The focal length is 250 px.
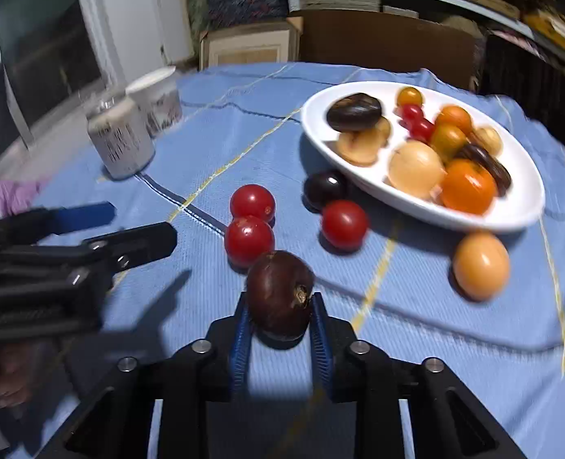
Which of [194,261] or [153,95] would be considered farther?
[153,95]

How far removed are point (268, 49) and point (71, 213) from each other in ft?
4.257

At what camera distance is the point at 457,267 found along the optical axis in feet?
0.413

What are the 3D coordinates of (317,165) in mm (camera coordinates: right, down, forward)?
(32, -57, 217)

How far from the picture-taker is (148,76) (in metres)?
0.271

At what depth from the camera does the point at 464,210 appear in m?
0.135

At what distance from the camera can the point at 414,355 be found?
0.109 metres

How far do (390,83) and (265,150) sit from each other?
7.90 inches

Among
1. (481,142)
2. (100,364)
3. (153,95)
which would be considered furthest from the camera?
(153,95)

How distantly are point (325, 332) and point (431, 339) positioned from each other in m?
0.075

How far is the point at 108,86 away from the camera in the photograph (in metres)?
0.953

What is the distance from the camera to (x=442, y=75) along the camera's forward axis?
79.6 cm

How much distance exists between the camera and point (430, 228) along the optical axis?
0.528 ft

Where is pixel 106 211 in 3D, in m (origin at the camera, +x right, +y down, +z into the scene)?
(-0.138, -0.015, 0.162)

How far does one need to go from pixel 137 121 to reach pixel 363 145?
23.2 cm

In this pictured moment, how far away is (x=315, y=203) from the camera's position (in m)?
0.174

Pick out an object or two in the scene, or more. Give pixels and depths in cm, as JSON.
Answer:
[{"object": "dark brown fruit", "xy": [280, 299], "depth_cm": 10.2}]

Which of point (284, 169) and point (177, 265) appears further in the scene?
point (284, 169)
